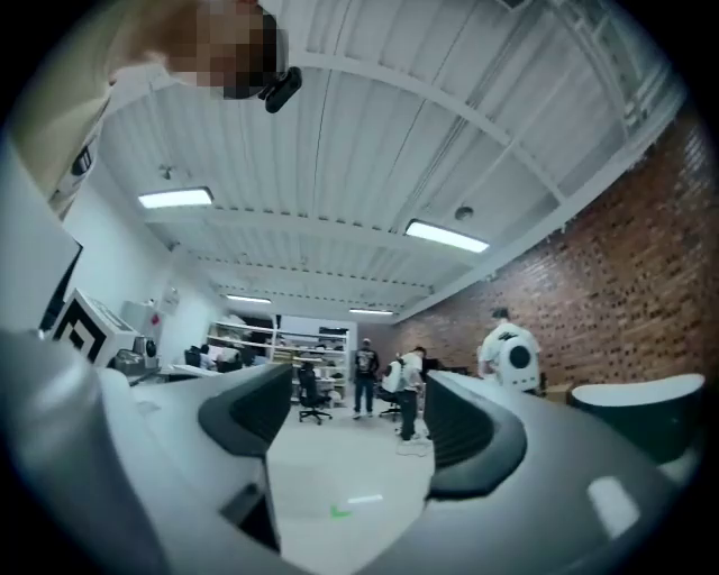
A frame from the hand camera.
How far is point column 287, row 403 from point column 265, row 385?
A: 2.4 cm B: 5.2 cm
A
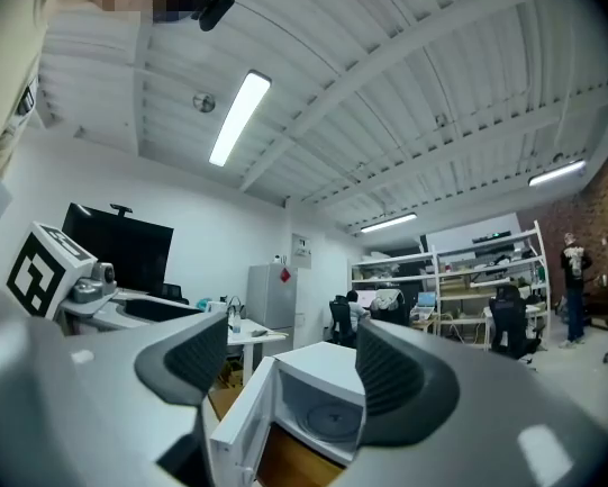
How far is point column 198, row 352 from point column 187, row 351? In cm, please.
0.7 cm
